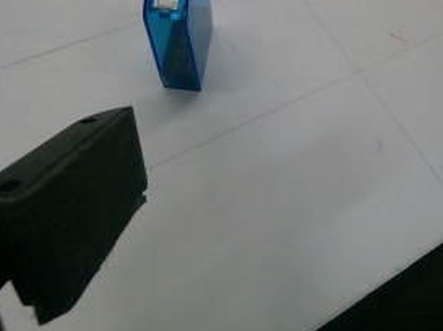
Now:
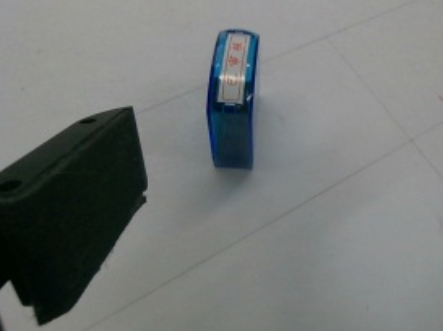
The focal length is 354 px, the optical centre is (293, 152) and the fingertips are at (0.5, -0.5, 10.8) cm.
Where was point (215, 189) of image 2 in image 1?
[163, 107]
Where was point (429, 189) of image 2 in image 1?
[371, 115]
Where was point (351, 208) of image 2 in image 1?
[294, 129]
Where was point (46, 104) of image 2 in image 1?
[1, 25]
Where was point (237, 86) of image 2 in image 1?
out of view
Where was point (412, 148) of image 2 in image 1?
[359, 78]
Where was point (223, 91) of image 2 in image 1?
out of view
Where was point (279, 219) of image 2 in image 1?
[223, 136]
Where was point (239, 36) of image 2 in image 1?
out of view
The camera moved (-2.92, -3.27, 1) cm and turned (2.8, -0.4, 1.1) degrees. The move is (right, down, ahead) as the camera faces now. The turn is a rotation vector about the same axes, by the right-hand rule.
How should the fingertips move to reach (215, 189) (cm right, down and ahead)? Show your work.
In image 1: (163, 107)
Lens distortion: small
Corrected for the turn = (163, 107) rotated by (-2.8, 0.4, -1.1) degrees = (166, 127)
Parallax in y = 127 - 189 = -62 px
Pixels from centre = 127 - 152 = -25 px
Depth = (focal length × move down - pixels from centre × move ahead) / parallax = (354 × (-3.27) - (-25) × 1) / (-62) = (-1157.58 - (-25)) / (-62) = -1132.58 / (-62) = 18.3 cm
Right of the camera = (x - centre x) × depth / focal length = (215 - 293) × 18.3 / 354 = -4.0 cm
Down from the camera = (y - centre y) × depth / focal length = (189 - 152) × 18.3 / 354 = 1.9 cm
Offset = (right, down, depth) - fingertips = (-4.0, 1.9, 18.3) - (0.5, -0.5, 10.8) = (-4.5, 2.4, 7.5) cm
If I closed now, would that point be between the fingertips? no
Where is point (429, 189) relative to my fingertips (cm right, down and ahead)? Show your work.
In image 1: (371, 115)
Lens distortion: small
Corrected for the turn = (371, 115) rotated by (-2.8, 0.4, -1.1) degrees = (373, 131)
Parallax in y = 131 - 189 = -58 px
Pixels from centre = 131 - 152 = -21 px
Depth = (focal length × move down - pixels from centre × move ahead) / parallax = (354 × (-3.27) - (-21) × 1) / (-58) = (-1157.58 - (-21)) / (-58) = -1136.58 / (-58) = 19.6 cm
Right of the camera = (x - centre x) × depth / focal length = (429 - 293) × 19.6 / 354 = 7.5 cm
Down from the camera = (y - centre y) × depth / focal length = (189 - 152) × 19.6 / 354 = 2.0 cm
Offset = (right, down, depth) - fingertips = (7.5, 2.0, 19.6) - (0.5, -0.5, 10.8) = (7.0, 2.5, 8.8) cm
If I closed now, would that point be between the fingertips? no
